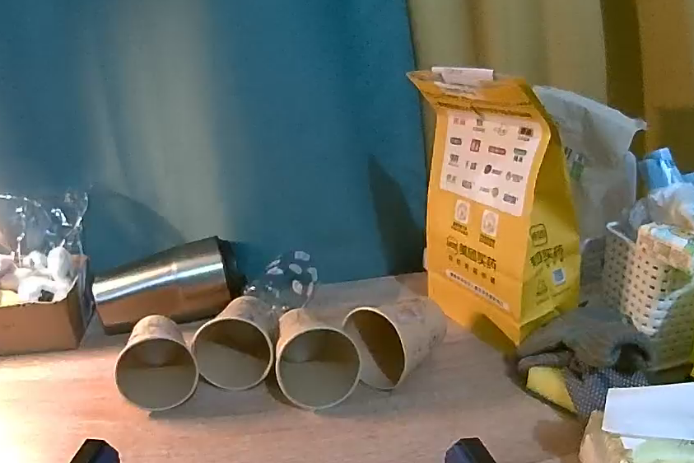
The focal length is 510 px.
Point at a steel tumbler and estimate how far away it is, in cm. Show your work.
Pixel: (166, 292)
Edges: (95, 312), (238, 265)
Span in pixels = √((238 − 95)² + (312 − 265)²) = 151 px
Physical span ≈ 17.0 cm
Distance from the camera = focal length × physical span ÷ span in pixels = 510 × 17.0 ÷ 151 = 57.4 cm
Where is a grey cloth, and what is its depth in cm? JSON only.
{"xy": [586, 345], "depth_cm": 34.9}
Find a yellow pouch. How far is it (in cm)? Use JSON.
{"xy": [496, 213], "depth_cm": 42.3}
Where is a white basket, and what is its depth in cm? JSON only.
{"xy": [660, 279], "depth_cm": 34.8}
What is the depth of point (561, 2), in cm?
46.5
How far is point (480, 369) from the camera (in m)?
0.45
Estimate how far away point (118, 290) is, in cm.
55.0
